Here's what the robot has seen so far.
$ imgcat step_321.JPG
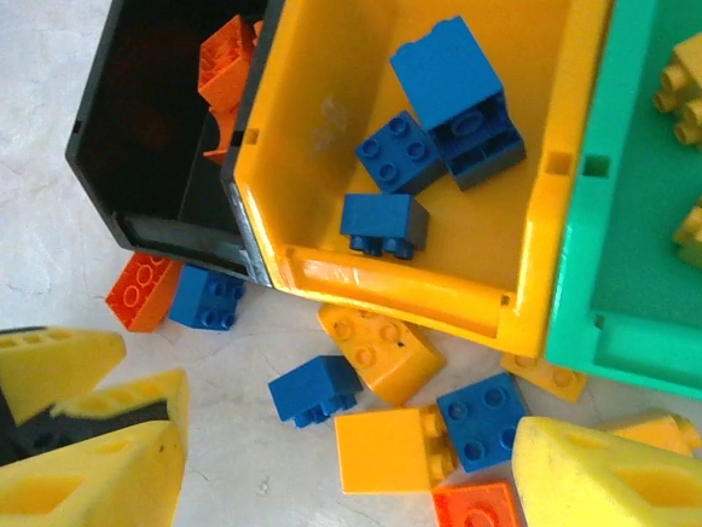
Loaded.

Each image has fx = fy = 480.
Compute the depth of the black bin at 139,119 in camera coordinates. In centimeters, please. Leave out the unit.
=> 27.0
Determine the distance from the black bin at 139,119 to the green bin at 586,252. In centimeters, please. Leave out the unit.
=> 24.5
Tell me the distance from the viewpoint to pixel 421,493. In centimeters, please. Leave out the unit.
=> 21.5
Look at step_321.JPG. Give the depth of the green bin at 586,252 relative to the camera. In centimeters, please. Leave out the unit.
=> 13.7
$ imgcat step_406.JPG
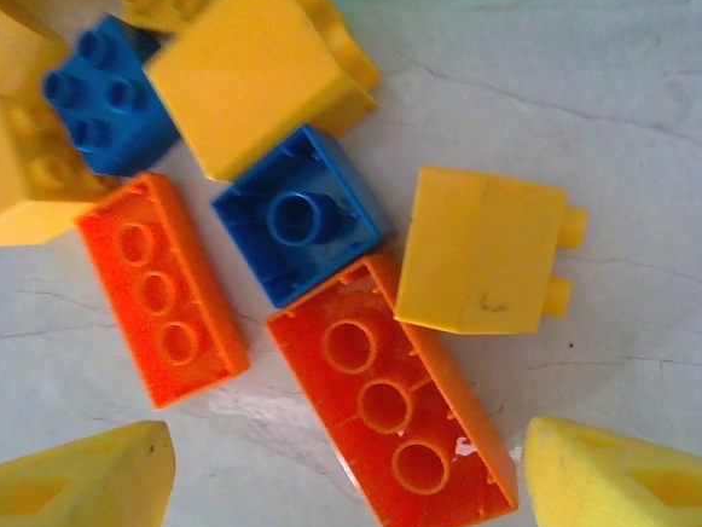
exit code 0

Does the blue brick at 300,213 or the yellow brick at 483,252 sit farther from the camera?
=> blue brick
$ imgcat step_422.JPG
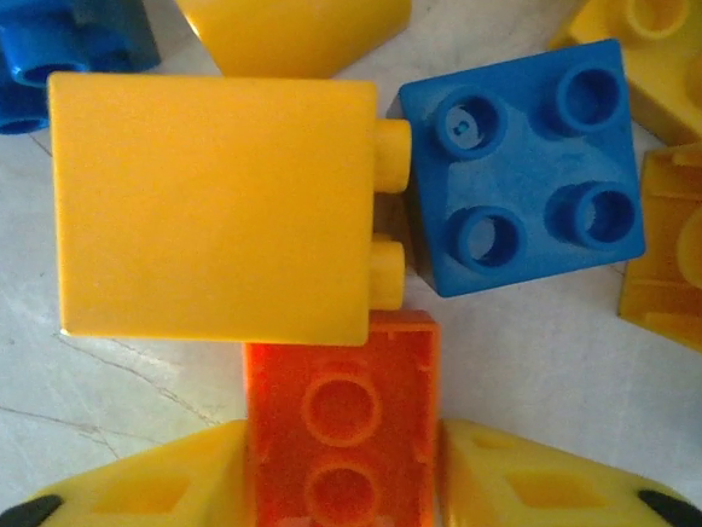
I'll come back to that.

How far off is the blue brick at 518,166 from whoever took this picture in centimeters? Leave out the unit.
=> 6.7
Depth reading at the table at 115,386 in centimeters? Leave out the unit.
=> 9.2
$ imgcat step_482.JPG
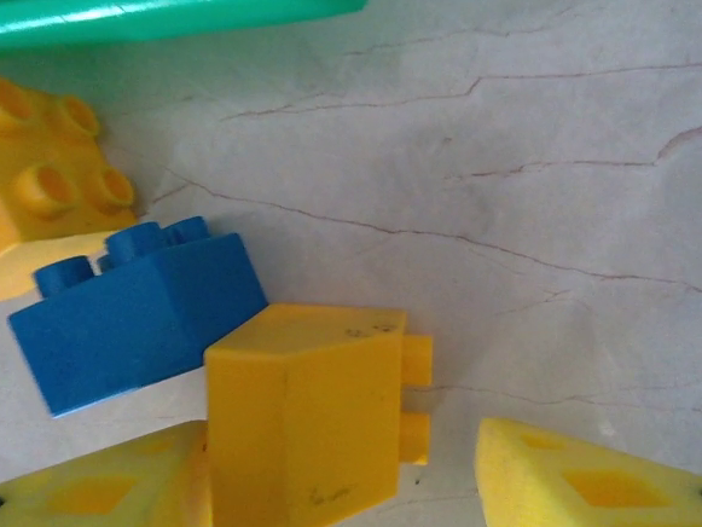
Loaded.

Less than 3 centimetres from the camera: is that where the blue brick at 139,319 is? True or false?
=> false
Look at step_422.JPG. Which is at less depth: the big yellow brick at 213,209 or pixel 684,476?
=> big yellow brick at 213,209
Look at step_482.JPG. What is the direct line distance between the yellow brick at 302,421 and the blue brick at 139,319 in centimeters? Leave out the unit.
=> 3.1
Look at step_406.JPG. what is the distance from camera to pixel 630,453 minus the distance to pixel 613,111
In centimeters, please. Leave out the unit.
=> -3.5
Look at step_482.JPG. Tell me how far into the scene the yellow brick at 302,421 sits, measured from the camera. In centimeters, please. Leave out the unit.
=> 7.1
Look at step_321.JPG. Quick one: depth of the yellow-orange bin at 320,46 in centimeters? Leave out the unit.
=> 20.5
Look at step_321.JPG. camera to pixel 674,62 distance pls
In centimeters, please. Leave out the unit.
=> 17.4
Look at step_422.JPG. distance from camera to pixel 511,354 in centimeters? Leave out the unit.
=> 9.2
